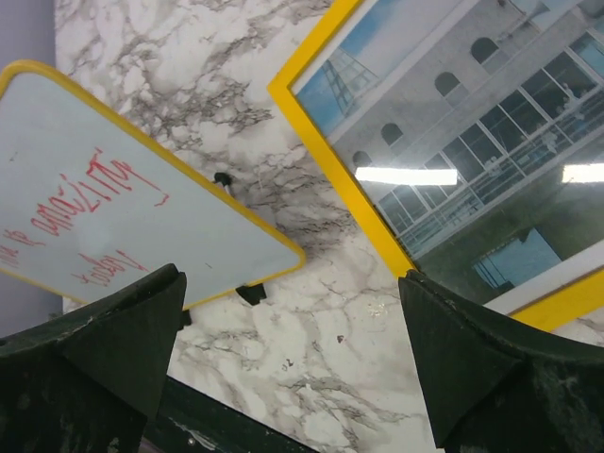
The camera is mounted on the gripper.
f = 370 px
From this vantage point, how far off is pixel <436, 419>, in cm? roughly 11 cm
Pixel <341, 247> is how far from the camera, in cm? roughly 38 cm
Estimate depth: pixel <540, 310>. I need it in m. roughly 0.27 m
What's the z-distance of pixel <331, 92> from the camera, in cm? roughly 36 cm
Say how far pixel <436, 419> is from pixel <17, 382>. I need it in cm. roughly 10 cm
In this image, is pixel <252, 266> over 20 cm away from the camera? yep
